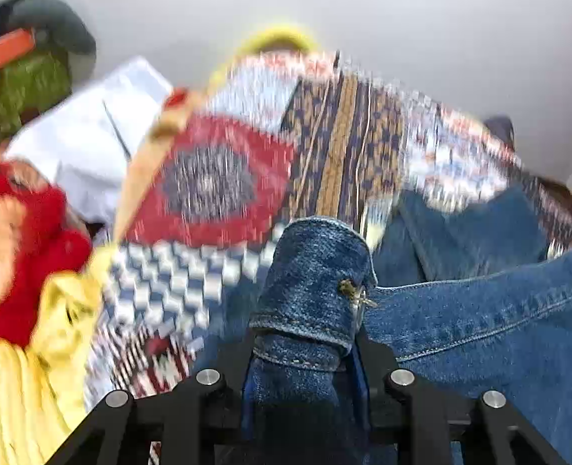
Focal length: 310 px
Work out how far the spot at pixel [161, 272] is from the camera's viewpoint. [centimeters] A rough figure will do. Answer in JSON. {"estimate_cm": 25}
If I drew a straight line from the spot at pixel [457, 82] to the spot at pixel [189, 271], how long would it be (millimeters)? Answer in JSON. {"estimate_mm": 1475}
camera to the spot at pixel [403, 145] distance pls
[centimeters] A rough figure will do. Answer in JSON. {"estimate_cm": 44}
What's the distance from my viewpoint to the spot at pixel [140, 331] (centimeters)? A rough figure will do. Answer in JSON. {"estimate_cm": 21}
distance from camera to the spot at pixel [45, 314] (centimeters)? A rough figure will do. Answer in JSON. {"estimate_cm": 26}
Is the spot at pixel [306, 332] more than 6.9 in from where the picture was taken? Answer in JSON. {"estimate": false}
